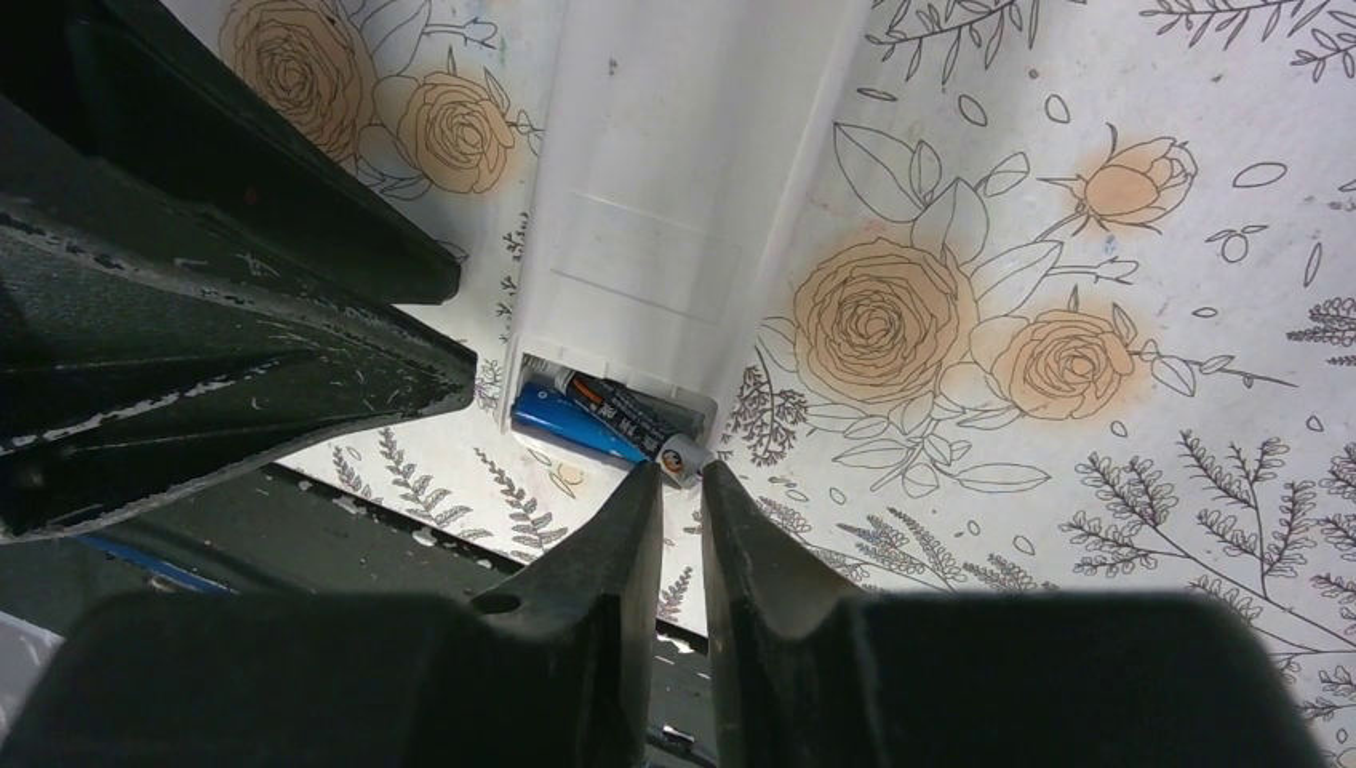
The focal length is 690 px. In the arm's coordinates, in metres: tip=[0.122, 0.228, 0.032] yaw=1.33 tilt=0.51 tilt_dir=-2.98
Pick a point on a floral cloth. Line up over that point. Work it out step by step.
Floral cloth: at (1043, 412)
Where the gripper would land: (688, 460)
Error right in the picture ≈ 0.078 m
Error up in the picture ≈ 0.009 m
Picture right, in the arm's axes = (cos(yaw), sin(yaw)) = (cos(1.33), sin(1.33)) = (0.238, 0.971)
Picture up, in the arm's axes = (-sin(yaw), cos(yaw)) = (-0.971, 0.238)
Move = error right * picture right + error up * picture up = 0.078 * (0.238, 0.971) + 0.009 * (-0.971, 0.238) = (0.010, 0.078) m
Goal = tip + move = (0.122, 0.228) + (0.010, 0.078) = (0.132, 0.306) m
Distance to move = sqrt(0.010^2 + 0.078^2) = 0.079 m
Lined up already (within 0.02 m)? 0.079 >= 0.02, so no
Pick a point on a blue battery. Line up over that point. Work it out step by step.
Blue battery: at (544, 408)
Where the gripper would land: (688, 460)
Error right in the picture ≈ -0.038 m
Error up in the picture ≈ 0.006 m
Picture right, in the arm's axes = (cos(yaw), sin(yaw)) = (cos(1.33), sin(1.33)) = (0.238, 0.971)
Picture up, in the arm's axes = (-sin(yaw), cos(yaw)) = (-0.971, 0.238)
Move = error right * picture right + error up * picture up = -0.038 * (0.238, 0.971) + 0.006 * (-0.971, 0.238) = (-0.015, -0.035) m
Goal = tip + move = (0.122, 0.228) + (-0.015, -0.035) = (0.107, 0.193) m
Distance to move = sqrt((-0.015)^2 + (-0.035)^2) = 0.038 m
Lined up already (within 0.02 m)? 0.038 >= 0.02, so no
